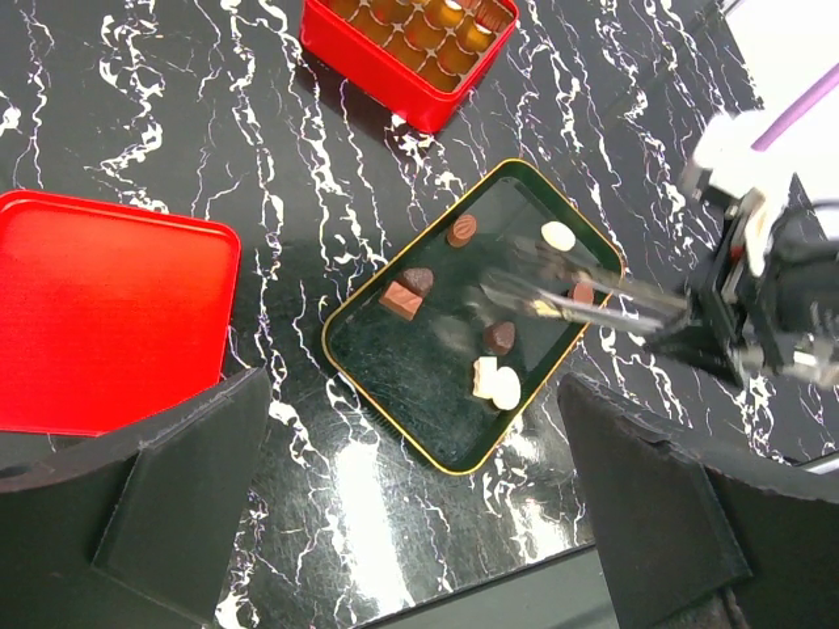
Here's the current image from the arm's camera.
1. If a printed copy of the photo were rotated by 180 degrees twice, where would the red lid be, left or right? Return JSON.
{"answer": "left"}
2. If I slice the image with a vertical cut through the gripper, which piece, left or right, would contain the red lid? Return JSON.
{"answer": "left"}
